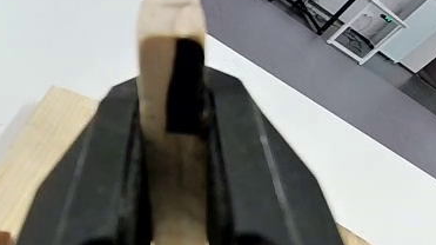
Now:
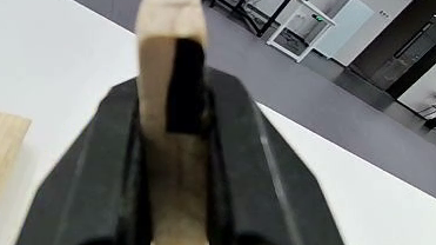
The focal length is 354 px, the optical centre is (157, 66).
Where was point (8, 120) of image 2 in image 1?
[86, 103]
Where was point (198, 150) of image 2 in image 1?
on the gripper
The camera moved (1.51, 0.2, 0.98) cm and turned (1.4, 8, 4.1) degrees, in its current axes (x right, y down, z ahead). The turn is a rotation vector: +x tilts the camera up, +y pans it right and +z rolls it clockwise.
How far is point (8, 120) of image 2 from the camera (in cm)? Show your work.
Match in image 1: (86, 103)
Lens distortion: small
Corrected for the turn = (86, 103) rotated by (-1.4, -8, -4.1) degrees = (36, 120)
Parallax in x = 36 - 8 = 28 px
Pixels from centre = 36 - 157 = -121 px
Depth = (focal length * move right - pixels from centre * move ahead) / parallax = (354 * 1.51 - (-121) * 0.98) / 28 = (534.54 - (-118.58)) / 28 = 653.12 / 28 = 23.3 cm
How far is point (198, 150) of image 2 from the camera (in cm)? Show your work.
Match in image 1: it moves with the camera, so can't triangulate
Depth by eye ~ 7.0 cm
